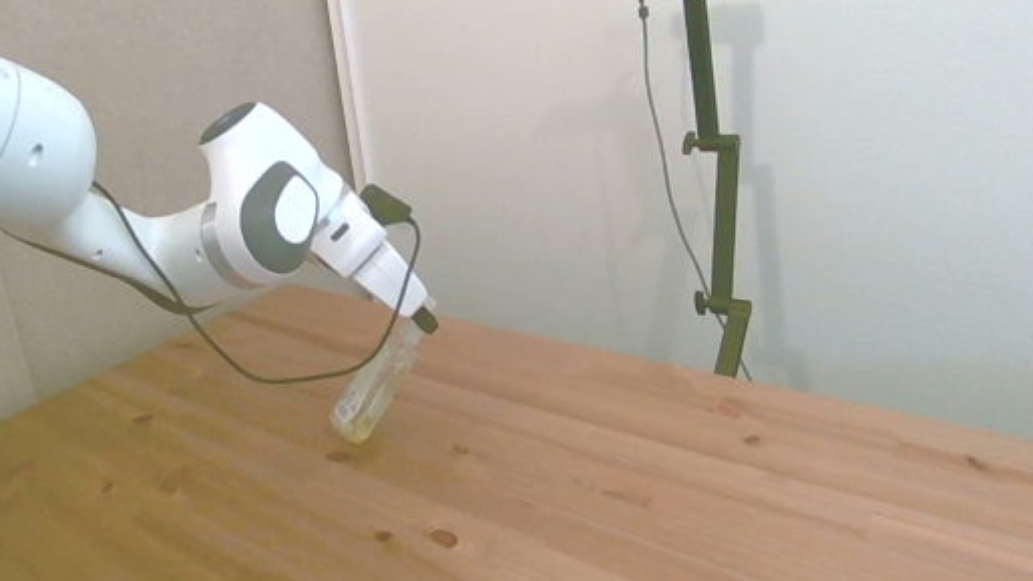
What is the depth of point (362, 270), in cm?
78.3
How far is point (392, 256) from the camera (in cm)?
78.4
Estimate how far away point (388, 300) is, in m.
0.79
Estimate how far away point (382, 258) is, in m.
0.78
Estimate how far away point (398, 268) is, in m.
0.79
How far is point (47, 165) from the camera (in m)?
0.54
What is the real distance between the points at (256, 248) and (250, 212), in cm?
3.2
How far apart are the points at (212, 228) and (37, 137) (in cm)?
20.4
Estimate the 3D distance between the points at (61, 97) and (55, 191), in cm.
6.6
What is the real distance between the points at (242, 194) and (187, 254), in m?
0.08
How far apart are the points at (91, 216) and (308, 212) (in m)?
0.19
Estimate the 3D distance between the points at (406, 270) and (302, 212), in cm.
12.8
